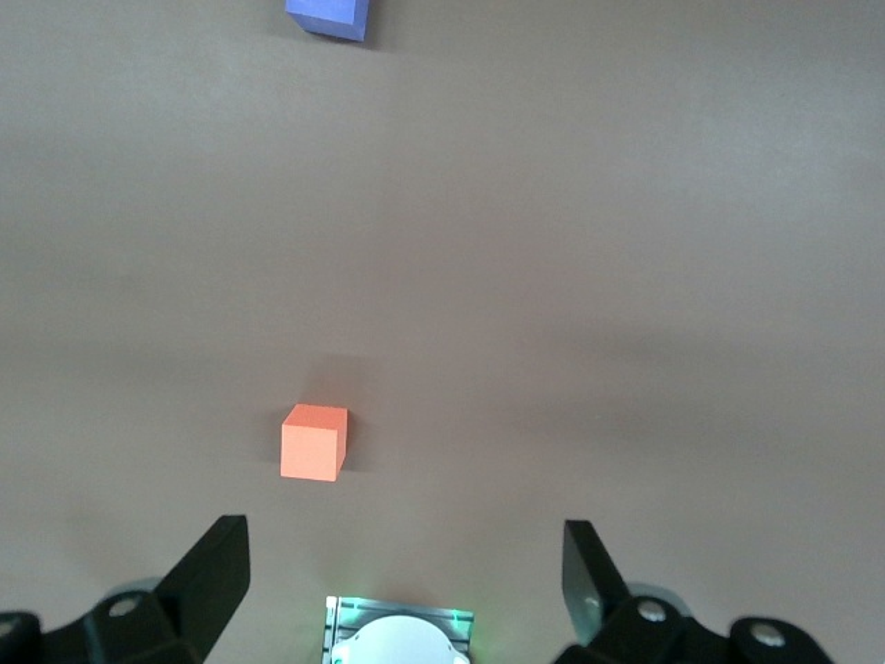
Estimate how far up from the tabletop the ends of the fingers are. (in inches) 17.3
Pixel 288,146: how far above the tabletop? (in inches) 0.0
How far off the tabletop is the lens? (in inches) 22.8
